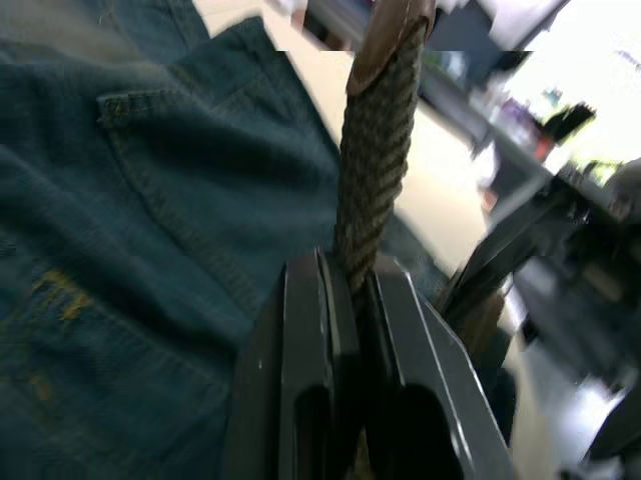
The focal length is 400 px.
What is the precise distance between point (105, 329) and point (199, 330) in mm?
34

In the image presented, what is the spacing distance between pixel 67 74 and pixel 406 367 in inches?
6.67

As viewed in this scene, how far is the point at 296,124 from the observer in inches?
10.77

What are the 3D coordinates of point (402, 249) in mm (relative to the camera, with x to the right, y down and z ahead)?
(69, 9, 313)

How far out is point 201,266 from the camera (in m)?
0.170

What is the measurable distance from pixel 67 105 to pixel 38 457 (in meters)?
0.122

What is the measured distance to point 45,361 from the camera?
11.0cm

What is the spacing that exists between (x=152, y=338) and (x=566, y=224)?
0.152 metres

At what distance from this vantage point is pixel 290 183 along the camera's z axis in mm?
250

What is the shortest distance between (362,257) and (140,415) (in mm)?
93

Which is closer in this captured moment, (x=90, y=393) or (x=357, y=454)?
(x=357, y=454)

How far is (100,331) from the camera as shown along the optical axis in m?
0.124

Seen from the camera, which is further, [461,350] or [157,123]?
[157,123]

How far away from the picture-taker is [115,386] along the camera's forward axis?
120mm

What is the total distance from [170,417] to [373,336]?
0.312ft

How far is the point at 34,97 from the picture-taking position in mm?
143

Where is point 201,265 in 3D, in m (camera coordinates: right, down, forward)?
(-0.048, 0.012, 0.170)

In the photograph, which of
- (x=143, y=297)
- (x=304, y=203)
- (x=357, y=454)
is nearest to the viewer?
(x=357, y=454)

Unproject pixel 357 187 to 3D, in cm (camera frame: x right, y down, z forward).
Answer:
(0.8, -1.0, 7.7)

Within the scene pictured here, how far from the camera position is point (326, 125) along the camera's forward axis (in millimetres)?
294

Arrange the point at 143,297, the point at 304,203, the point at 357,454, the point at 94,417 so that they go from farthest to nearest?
1. the point at 304,203
2. the point at 143,297
3. the point at 94,417
4. the point at 357,454

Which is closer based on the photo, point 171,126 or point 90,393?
point 90,393

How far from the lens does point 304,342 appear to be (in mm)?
60
